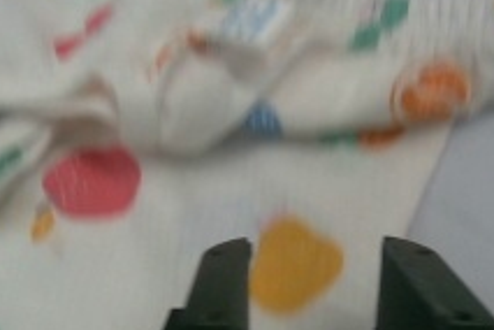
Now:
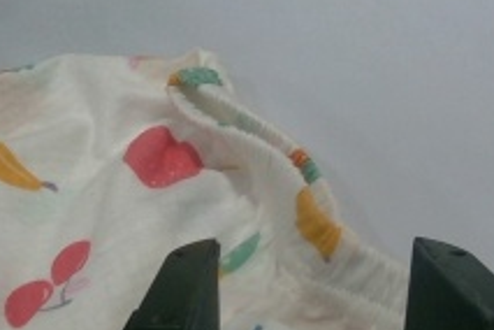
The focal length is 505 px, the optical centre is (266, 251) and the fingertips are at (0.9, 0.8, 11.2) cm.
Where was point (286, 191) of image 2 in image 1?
out of view
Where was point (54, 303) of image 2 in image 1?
[90, 39]
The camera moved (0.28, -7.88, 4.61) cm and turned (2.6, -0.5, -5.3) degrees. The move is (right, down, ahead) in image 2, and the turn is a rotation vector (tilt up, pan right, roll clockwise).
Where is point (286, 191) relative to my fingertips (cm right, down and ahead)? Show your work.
Same point in image 1: out of view, so can't triangulate
Depth ~ 14.8 cm
Right of the camera = (x - centre x) * depth / focal length = (286 - 266) * 14.8 / 505 = 0.6 cm
Down from the camera = (y - centre y) * depth / focal length = (191 - 251) * 14.8 / 505 = -1.8 cm
Offset = (right, down, depth) - fingertips = (0.6, -1.8, 14.8) - (0.9, 0.8, 11.2) = (-0.3, -2.6, 3.6) cm
Between the fingers? no
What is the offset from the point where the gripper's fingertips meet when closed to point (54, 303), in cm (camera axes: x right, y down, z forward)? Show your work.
Same point in image 1: (90, 39)
Lens distortion: small
Without the rotation = (90, 39) rotated by (-2.6, 0.5, 5.3) degrees = (117, 51)
Parallax in y = 51 - 303 = -252 px
Pixels from centre = 51 - 251 = -200 px
Depth = (focal length * move down - pixels from centre * move ahead) / parallax = (505 * (-7.88) - (-200) * 4.61) / (-252) = (-3979.4 - (-922)) / (-252) = -3057.4 / (-252) = 12.1 cm
Right of the camera = (x - centre x) * depth / focal length = (54 - 266) * 12.1 / 505 = -5.1 cm
Down from the camera = (y - centre y) * depth / focal length = (303 - 251) * 12.1 / 505 = 1.2 cm
Offset = (right, down, depth) - fingertips = (-5.1, 1.2, 12.1) - (0.9, 0.8, 11.2) = (-6.0, 0.4, 0.9) cm
Between the fingers? no
